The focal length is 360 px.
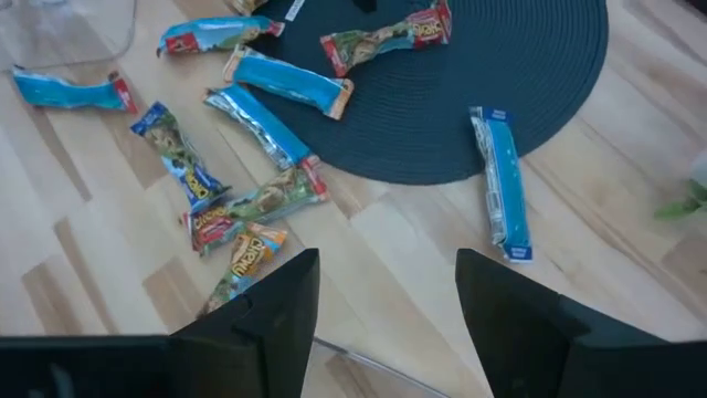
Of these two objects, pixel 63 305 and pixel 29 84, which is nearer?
pixel 63 305

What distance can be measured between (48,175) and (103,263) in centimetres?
11.6

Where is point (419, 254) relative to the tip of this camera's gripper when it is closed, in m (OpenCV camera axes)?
(0.044, 0.027, 0.199)

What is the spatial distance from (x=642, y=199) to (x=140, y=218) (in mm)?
451

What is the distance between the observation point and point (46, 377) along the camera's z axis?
3.6 centimetres

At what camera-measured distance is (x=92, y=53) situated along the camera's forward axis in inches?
15.40

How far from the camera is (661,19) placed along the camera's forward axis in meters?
0.359

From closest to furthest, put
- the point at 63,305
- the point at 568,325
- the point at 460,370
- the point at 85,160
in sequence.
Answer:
the point at 568,325 → the point at 460,370 → the point at 63,305 → the point at 85,160

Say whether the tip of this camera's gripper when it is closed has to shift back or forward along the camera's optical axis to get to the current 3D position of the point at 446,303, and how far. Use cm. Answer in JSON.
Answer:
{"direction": "forward", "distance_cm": 18.6}

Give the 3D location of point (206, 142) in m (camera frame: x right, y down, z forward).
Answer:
(-0.147, -0.059, 0.353)

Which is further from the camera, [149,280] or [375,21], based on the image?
[375,21]

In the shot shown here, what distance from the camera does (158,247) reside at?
0.325 meters

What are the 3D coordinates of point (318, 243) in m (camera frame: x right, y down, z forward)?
(-0.032, 0.037, 0.317)

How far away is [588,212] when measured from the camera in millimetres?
309

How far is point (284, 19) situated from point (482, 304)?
38.8 cm

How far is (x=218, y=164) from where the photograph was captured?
0.345 metres

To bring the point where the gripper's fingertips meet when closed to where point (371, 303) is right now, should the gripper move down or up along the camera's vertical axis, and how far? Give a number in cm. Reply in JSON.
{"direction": "down", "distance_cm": 6.6}

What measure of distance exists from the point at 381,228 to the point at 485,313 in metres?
0.230

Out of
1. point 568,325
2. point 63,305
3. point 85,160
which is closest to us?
point 568,325

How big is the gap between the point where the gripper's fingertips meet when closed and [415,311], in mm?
203

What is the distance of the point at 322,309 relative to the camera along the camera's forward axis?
30.1 cm

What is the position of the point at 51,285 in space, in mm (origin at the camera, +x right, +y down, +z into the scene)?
(-274, 76, 321)

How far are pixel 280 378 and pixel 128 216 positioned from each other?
333 mm

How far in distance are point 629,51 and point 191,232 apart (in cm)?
44.8

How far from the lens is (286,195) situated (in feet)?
1.017

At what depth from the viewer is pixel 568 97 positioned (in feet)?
1.112

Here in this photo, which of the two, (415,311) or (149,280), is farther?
(149,280)
